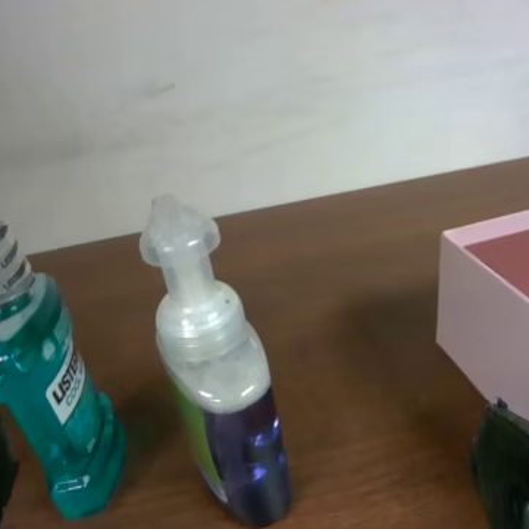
### to reach the mouthwash bottle seen at (28, 366) do the jaws go right? Reply YES or NO.
NO

### Determine the axial distance between the fingertips and the mouthwash bottle seen at (28, 366). Use centimetres. Leave out the unit.
11.5

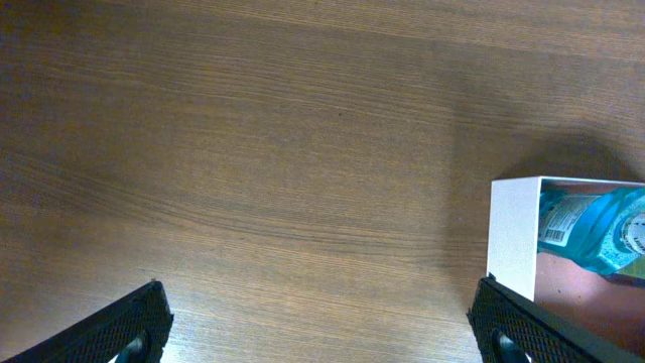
### to reach the mouthwash bottle do the jaws go right? Reply YES or NO.
YES

### Determine the axial distance between the fingertips and the mouthwash bottle. Use centimetres. Leave out the unit.
16.0

